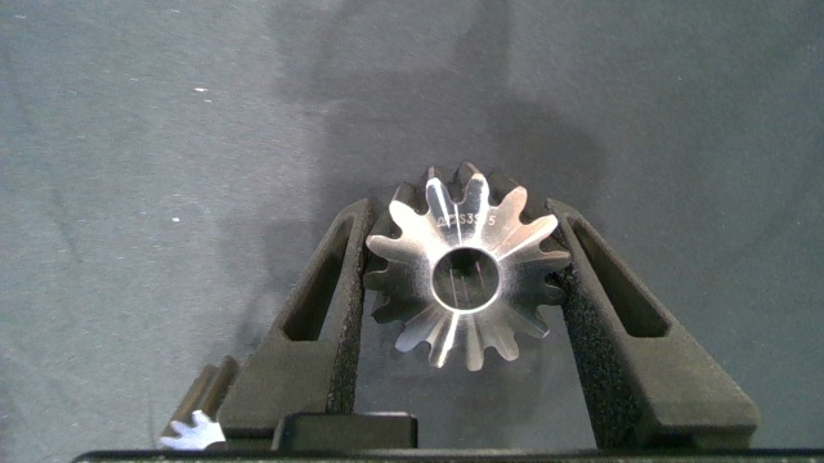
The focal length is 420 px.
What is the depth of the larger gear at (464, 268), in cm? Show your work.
True size: about 4.5 cm
Endpoints: (430, 345), (505, 178)
Size in pixels = sqrt((505 - 430)^2 + (345 - 178)^2) = 183 px
Distance = focal length * true size / size in pixels = 420 * 4.5 / 183 = 10.3 cm
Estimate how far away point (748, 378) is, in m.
0.17
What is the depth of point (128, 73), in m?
0.11
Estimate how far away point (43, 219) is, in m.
0.13
